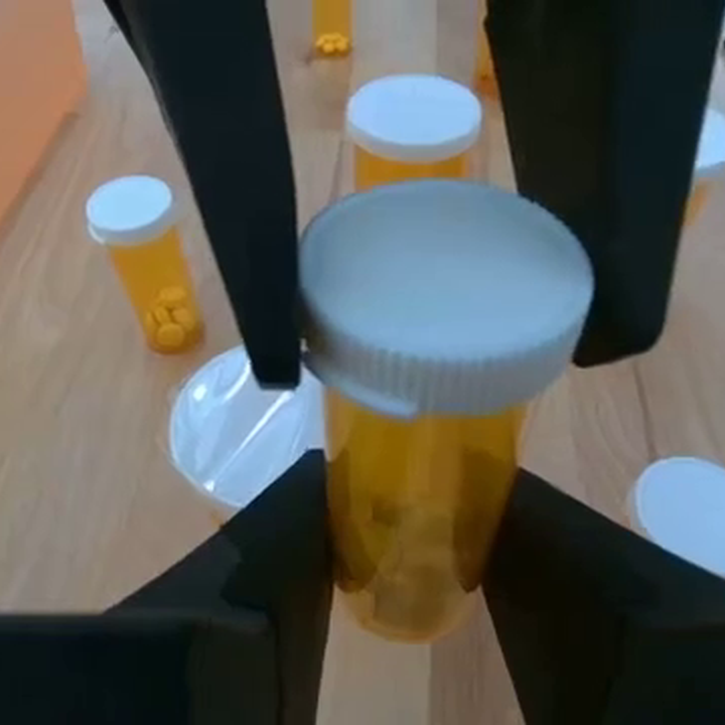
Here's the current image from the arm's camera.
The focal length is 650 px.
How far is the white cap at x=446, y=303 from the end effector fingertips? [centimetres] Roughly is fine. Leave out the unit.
6
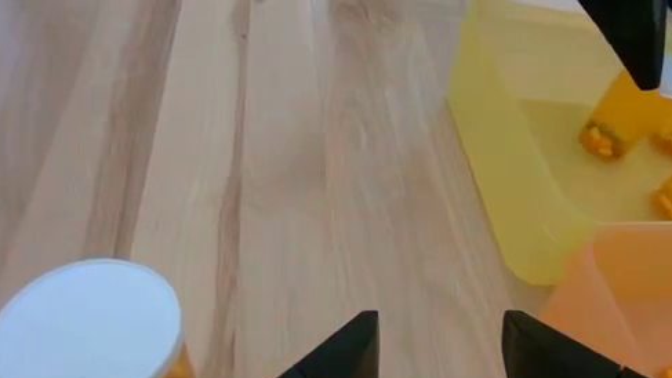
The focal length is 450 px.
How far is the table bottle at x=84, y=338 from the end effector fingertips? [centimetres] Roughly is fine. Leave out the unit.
10
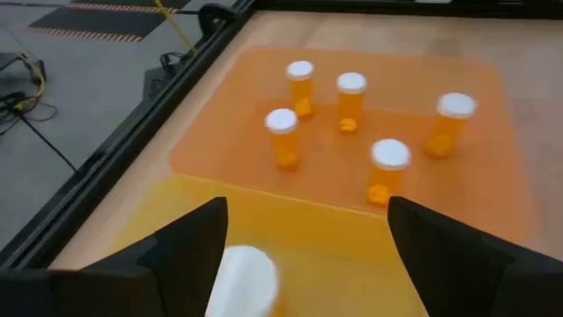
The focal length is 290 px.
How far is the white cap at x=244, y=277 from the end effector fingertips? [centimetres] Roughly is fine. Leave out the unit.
7
